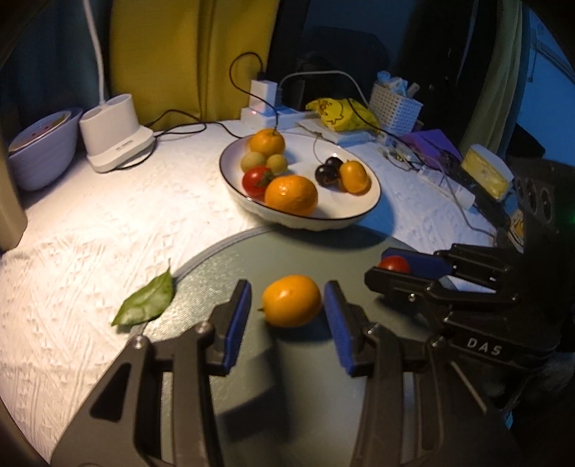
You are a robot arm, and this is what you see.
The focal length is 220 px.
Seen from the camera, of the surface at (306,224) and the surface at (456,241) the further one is the surface at (456,241).
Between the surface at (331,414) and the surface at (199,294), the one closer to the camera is the surface at (331,414).
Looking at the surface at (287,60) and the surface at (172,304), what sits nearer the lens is the surface at (172,304).
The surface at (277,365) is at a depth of 4.6 in.
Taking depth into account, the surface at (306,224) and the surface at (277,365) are 4.2 in apart.
